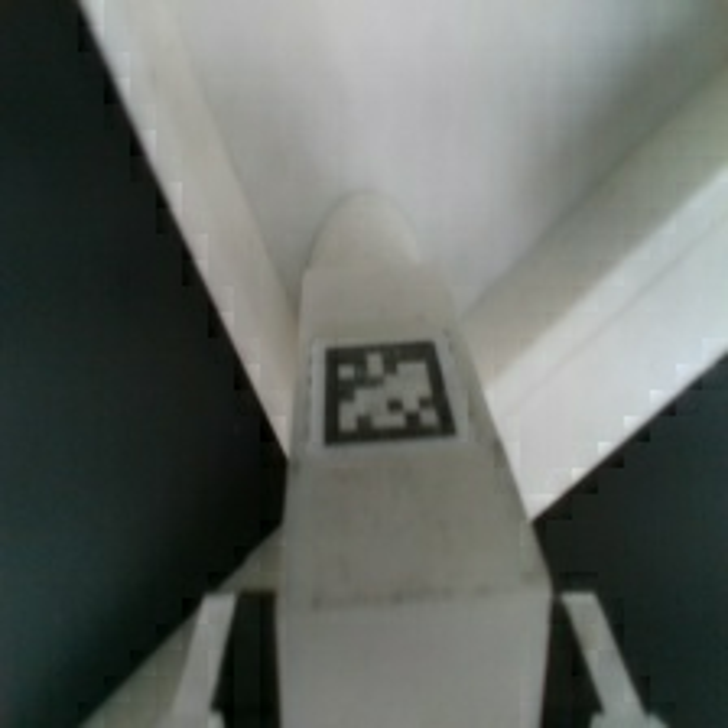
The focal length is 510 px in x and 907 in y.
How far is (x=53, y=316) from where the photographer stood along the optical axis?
147 mm

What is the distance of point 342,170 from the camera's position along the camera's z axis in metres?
0.14

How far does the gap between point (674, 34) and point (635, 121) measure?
14 mm

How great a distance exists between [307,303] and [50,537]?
0.383 feet

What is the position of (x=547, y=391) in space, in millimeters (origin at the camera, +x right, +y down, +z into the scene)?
(44, 5, 127)

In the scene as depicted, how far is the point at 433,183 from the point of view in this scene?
0.14m

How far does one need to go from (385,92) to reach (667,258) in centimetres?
7.1

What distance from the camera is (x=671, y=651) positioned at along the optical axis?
0.19 meters

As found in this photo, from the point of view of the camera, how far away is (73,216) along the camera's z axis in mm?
139

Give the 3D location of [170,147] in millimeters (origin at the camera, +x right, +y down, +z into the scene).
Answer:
(-43, -26, 111)

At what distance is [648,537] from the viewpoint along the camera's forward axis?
0.575 feet

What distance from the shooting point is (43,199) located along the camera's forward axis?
0.452ft

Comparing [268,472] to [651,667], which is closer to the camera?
[268,472]

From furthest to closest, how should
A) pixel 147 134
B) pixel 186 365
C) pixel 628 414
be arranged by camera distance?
1. pixel 186 365
2. pixel 628 414
3. pixel 147 134

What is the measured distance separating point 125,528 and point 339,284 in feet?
0.33

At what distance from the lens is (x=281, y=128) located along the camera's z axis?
13.3 cm

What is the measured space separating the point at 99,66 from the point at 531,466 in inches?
4.87

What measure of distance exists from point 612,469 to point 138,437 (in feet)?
0.49

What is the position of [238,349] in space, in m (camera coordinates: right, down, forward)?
(-0.031, -0.001, 0.122)

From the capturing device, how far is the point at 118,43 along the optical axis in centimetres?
10.5

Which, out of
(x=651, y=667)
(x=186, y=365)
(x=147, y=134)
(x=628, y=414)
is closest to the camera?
(x=147, y=134)

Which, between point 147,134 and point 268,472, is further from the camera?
point 268,472

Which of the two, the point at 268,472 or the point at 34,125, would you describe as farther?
the point at 268,472
